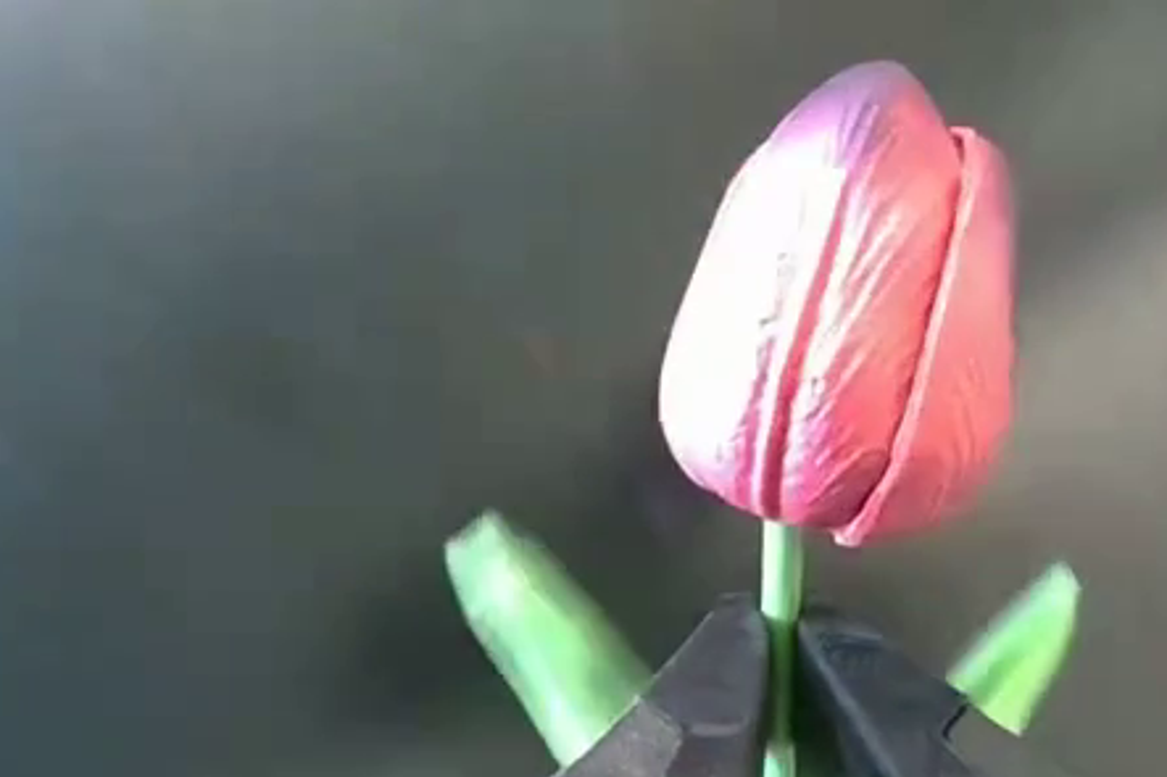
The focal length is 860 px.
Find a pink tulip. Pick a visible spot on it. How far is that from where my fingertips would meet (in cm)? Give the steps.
Where the fingertips would meet: pixel (779, 631), depth ~ 11.0 cm
Pink tulip: pixel (841, 346), depth ~ 8.4 cm
Ahead = object depth - fingertip depth = 8.4 - 11.0 = -2.6 cm
Right of the fingertips ~ 0.4 cm
Down from the fingertips ~ -3.2 cm
Total distance = sqrt(ahead**2 + right**2 + down**2) = sqrt((-2.6)**2 + 0.4**2 + (-3.2)**2) = 4.1 cm
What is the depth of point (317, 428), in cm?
15.0
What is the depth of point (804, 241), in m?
0.08
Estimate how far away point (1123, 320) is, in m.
0.17
